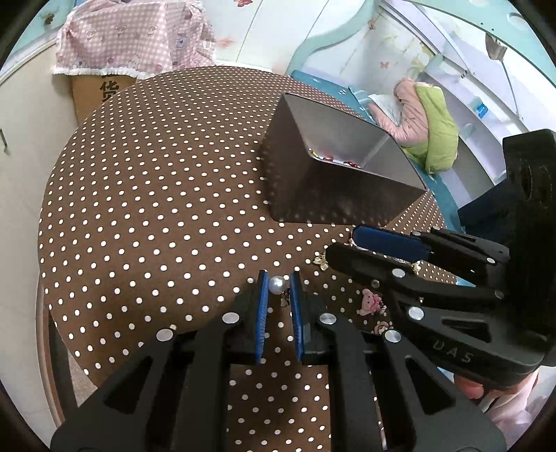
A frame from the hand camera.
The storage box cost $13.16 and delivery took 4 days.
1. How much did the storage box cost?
$13.16
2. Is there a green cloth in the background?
Yes, there is.
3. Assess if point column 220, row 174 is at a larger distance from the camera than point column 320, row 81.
no
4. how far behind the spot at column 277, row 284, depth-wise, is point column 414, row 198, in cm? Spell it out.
five centimetres
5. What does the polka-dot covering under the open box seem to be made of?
It seems to be made of fabric.
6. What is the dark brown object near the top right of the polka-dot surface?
It is an open-topped box.
